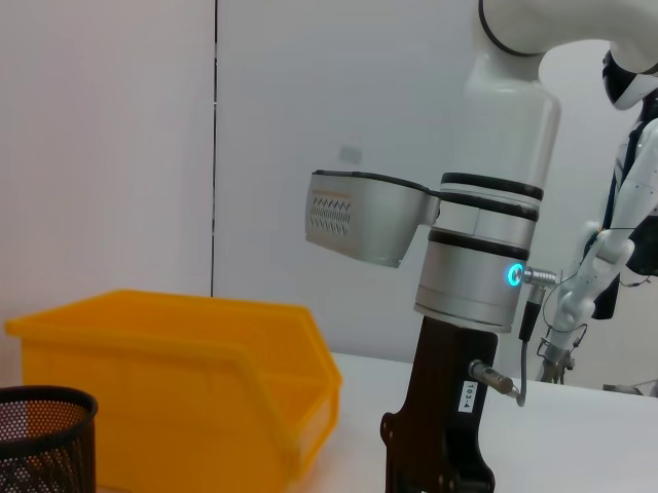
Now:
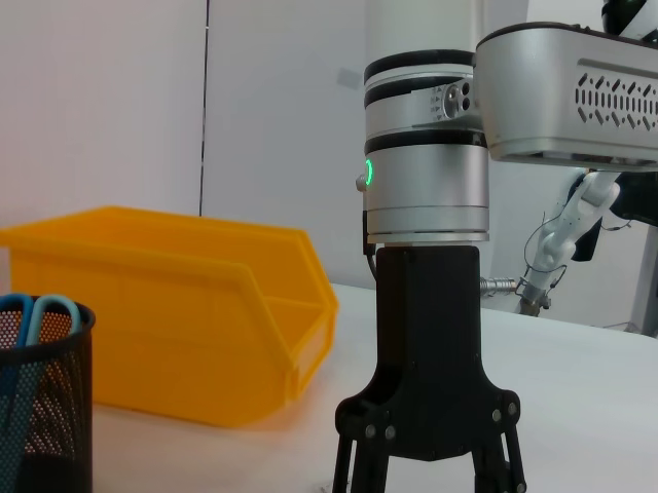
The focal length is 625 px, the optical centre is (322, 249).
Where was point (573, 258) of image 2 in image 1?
[593, 316]
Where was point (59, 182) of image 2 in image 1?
[72, 267]
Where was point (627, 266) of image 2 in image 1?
[651, 322]
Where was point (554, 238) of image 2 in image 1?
[572, 297]
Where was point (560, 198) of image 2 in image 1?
[576, 256]
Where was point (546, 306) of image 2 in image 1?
[570, 367]
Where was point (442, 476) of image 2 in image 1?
out of view
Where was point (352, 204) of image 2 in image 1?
[359, 275]
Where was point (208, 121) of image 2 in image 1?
[218, 200]
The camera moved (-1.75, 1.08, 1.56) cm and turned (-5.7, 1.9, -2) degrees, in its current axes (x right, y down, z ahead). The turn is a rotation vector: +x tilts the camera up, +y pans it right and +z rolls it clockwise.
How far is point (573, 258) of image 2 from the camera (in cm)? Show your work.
Same point in image 1: (593, 316)
Lens distortion: small
Corrected for the turn = (593, 316) rotated by (5.7, -1.9, 2) degrees = (566, 262)
Parallax in x = 566 − 573 = -7 px, too small to triangulate
Depth by eye ≈ 191.5 cm
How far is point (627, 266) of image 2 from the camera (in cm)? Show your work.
Same point in image 1: (651, 322)
Lens distortion: small
Corrected for the turn = (651, 322) rotated by (5.7, -1.9, 2) degrees = (621, 270)
Parallax in x = 621 − 627 = -6 px, too small to triangulate
Depth by eye ≈ 227.2 cm
